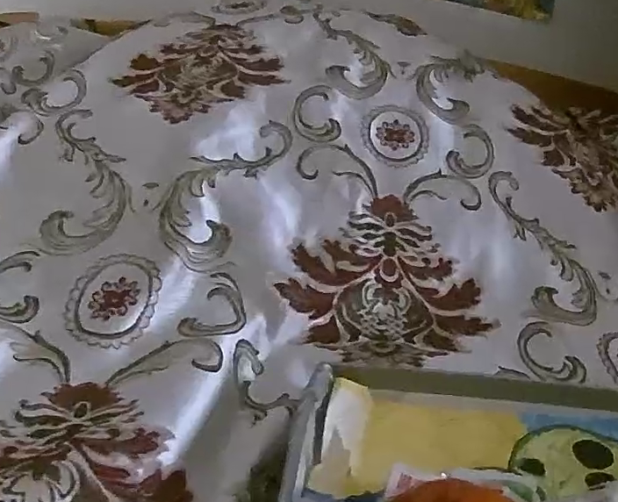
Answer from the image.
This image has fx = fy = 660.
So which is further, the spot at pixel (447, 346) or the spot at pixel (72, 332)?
the spot at pixel (447, 346)
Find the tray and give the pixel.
(571, 391)
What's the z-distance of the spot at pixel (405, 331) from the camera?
about 473 mm
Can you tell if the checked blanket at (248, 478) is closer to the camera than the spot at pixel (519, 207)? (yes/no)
The camera can't see the checked blanket from here.
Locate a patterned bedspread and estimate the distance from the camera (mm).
(176, 244), 461 mm
